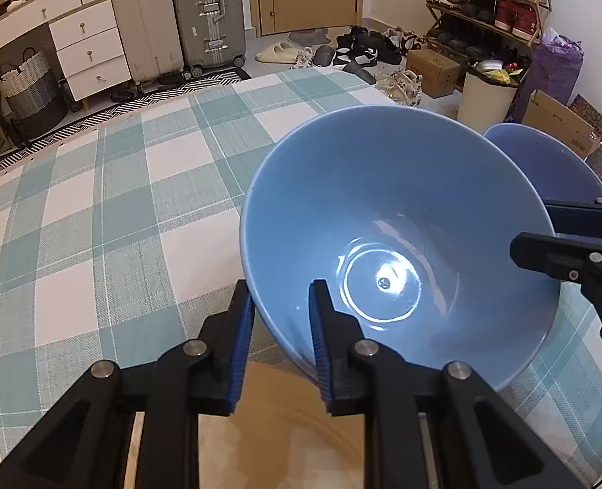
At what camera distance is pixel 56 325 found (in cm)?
23.1

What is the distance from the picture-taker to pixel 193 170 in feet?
1.198

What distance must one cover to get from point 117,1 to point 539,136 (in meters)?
1.964

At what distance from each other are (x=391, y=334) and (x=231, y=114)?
39.8 cm

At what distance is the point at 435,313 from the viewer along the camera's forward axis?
20.9cm

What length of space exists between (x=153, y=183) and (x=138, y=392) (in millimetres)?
339

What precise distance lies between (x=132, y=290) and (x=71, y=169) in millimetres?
271

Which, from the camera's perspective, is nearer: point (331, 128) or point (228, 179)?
point (331, 128)

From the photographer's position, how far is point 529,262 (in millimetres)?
147

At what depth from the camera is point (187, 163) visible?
1.227 ft

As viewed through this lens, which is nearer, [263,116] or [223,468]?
[223,468]

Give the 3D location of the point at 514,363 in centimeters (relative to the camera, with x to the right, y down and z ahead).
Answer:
(10.9, 6.4, 12.0)

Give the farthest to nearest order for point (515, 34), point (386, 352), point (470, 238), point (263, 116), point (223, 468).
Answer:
point (515, 34), point (263, 116), point (470, 238), point (223, 468), point (386, 352)

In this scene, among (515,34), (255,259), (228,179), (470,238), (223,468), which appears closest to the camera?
(255,259)

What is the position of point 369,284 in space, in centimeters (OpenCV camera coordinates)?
(5.1, 3.1, 22.8)

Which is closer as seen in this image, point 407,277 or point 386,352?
point 386,352

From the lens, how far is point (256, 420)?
187 millimetres

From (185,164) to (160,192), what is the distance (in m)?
0.056

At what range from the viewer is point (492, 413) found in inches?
2.20

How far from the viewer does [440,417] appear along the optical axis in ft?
0.215

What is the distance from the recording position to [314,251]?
0.210m

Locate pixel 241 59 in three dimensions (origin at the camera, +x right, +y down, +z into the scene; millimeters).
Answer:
(-385, -1229, 1752)

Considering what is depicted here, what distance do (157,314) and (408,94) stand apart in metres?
1.448
